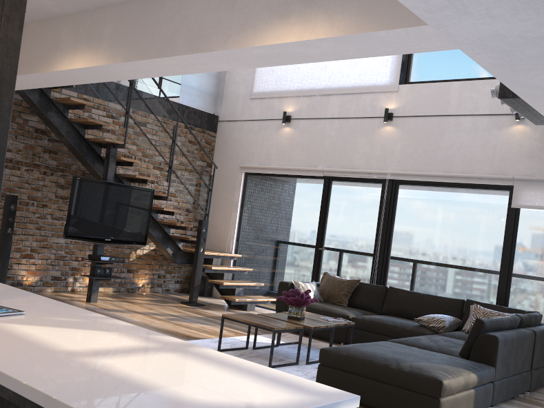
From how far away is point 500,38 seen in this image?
96.4 inches

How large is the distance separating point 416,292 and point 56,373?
19.4 feet

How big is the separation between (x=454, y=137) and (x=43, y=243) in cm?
538

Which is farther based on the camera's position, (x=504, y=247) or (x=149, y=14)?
(x=504, y=247)

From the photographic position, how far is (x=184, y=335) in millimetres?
6191

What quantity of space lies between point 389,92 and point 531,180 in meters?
2.25

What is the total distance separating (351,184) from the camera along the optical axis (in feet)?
27.8

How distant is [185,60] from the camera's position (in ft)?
13.4

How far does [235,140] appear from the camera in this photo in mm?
9875

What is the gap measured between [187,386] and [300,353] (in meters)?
4.42

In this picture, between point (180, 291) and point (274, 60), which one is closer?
point (274, 60)

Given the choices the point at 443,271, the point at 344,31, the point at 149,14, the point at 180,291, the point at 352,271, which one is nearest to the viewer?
the point at 344,31

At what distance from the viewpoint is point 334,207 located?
862 cm

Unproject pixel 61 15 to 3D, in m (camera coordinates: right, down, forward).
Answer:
(-1.68, -1.50, 4.94)

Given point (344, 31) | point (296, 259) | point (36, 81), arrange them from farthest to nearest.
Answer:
point (296, 259) > point (36, 81) > point (344, 31)

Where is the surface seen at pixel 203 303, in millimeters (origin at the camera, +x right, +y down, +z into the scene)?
(-991, 1449, 8851)

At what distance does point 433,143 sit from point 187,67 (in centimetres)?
433

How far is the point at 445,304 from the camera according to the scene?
6825 millimetres

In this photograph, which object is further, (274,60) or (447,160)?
(447,160)

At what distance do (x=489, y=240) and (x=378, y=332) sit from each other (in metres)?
1.83

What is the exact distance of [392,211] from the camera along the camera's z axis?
801cm

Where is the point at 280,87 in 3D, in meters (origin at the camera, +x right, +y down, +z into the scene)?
(0.13, -1.77, 9.39)

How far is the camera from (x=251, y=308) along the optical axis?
28.5 feet
